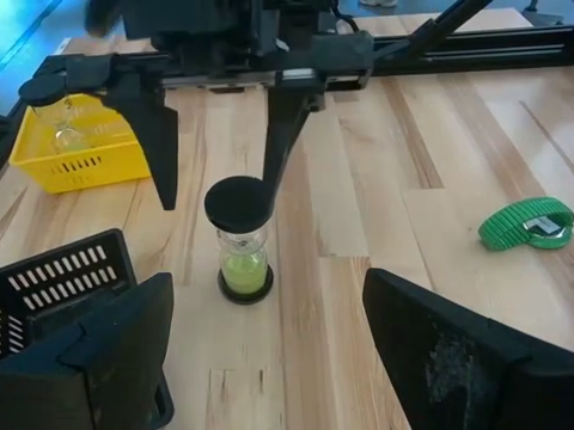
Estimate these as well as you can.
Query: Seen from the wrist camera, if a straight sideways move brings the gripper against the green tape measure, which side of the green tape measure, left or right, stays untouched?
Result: right
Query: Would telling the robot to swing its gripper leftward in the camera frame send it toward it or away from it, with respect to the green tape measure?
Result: away from it
